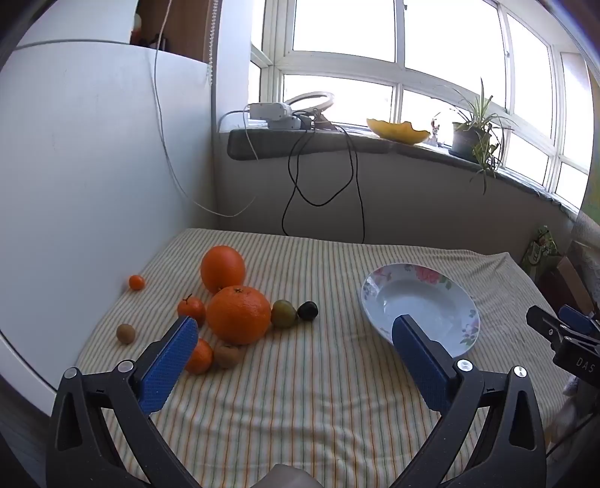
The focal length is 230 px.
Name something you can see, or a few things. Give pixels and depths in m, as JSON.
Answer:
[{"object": "striped tablecloth", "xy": [300, 394], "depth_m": 0.195}, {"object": "mandarin", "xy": [191, 308], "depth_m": 0.255}, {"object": "dark plum", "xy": [308, 310], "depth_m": 0.277}, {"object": "kiwi", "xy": [125, 333], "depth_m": 0.215}, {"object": "greenish plum", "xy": [284, 314], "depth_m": 0.268}]

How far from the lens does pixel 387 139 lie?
53.9cm

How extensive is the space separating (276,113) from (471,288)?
0.605 m

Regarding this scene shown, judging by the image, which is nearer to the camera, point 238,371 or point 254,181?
point 238,371

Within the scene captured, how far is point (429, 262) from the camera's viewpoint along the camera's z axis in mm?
398

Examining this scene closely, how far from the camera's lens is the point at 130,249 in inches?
12.35

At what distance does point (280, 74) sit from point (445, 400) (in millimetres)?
1414

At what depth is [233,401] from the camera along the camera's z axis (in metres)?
0.181

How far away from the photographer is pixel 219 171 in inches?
23.33

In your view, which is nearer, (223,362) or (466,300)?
(223,362)

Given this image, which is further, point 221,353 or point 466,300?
point 466,300

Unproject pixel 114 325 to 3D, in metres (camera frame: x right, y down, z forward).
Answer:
(-0.252, 0.106, 0.236)

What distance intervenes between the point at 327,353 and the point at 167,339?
0.198 meters

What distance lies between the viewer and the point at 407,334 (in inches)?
3.37

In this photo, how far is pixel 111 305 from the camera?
26.6 cm

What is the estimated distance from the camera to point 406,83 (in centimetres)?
94.1

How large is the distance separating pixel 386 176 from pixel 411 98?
94.6 centimetres

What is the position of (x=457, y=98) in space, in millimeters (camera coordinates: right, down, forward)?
(990, -925, 913)
